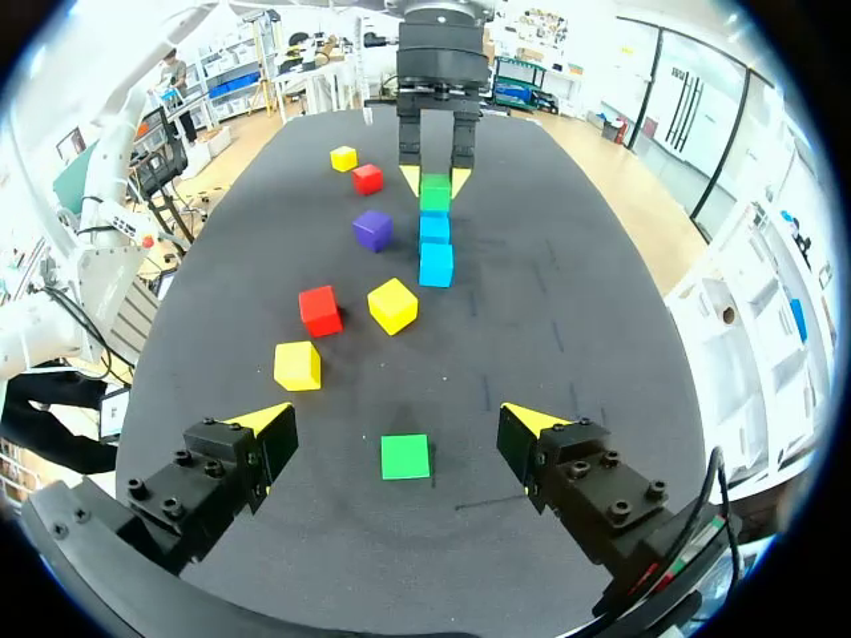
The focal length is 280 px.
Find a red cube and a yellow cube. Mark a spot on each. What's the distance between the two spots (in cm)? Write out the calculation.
Red cube: pixel (317, 305), depth ≈ 22.7 cm
Yellow cube: pixel (391, 302), depth ≈ 22.9 cm
Offset across the image ≈ 6.3 cm
Depth offset = 22.9 − 22.7 = 0.2 cm
Total distance = √(offset across the image² + depth offset²) = √(6.3² + 0.2²) = 6.3 cm
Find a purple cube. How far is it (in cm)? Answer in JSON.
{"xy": [374, 226], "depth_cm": 28.1}
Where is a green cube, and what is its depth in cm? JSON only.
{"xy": [403, 451], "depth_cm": 16.6}
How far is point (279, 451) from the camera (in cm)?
8.6
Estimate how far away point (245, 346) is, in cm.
23.7
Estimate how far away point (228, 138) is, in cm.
231.8
